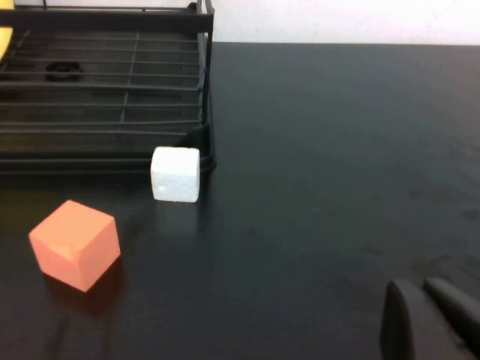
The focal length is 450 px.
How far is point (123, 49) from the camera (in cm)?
52.3
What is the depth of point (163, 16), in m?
0.31
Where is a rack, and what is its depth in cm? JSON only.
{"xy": [69, 69], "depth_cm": 49.2}
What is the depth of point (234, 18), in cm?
60.5
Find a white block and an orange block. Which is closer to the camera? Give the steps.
White block: pixel (175, 165), depth ~ 34.0 cm
Orange block: pixel (73, 243), depth ~ 27.5 cm
Comparison: 27.5 < 34.0
Closer to the camera: orange block
